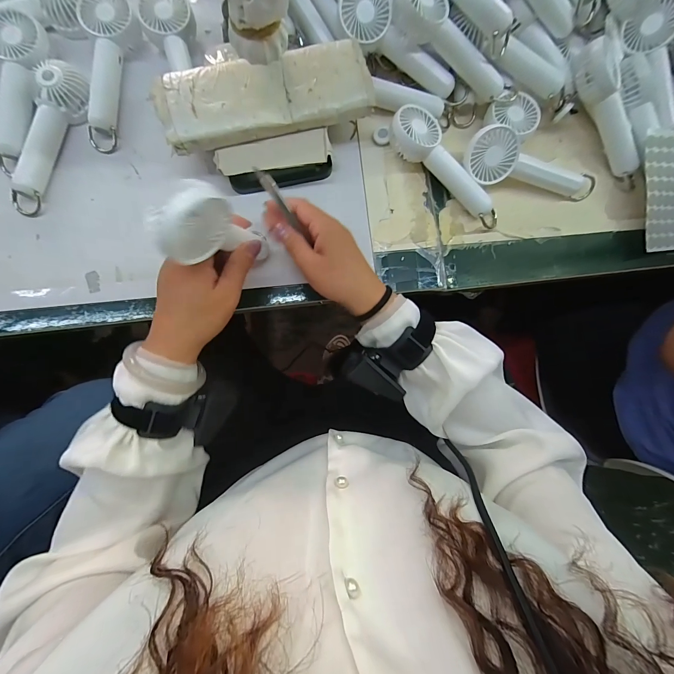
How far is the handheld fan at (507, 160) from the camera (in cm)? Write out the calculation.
Endpoints: (477, 132), (584, 198)
True size ≈ 14.4 cm
Size in pixels = √((584 − 477)² + (198 − 132)²) = 126 px
Focal length ≈ 310 px
Depth = focal length × true size ÷ size in pixels = 310 × 14.4 ÷ 126 = 35.4 cm
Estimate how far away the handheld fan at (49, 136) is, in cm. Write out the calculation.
Endpoints: (66, 62), (32, 217)
True size ≈ 16.7 cm
Size in pixels = √((66 − 32)² + (217 − 62)²) = 159 px
Depth = focal length × true size ÷ size in pixels = 310 × 16.7 ÷ 159 = 32.6 cm
